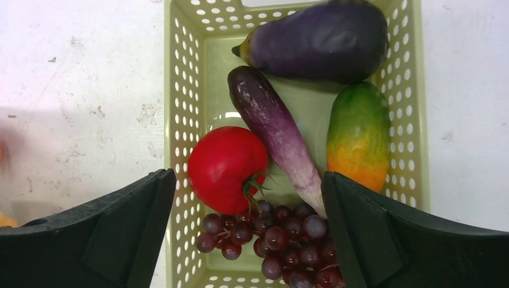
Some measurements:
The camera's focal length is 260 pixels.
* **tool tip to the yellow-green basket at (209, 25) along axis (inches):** 7.5
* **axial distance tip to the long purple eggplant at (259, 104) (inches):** 4.2
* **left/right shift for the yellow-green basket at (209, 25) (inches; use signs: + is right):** -1.7
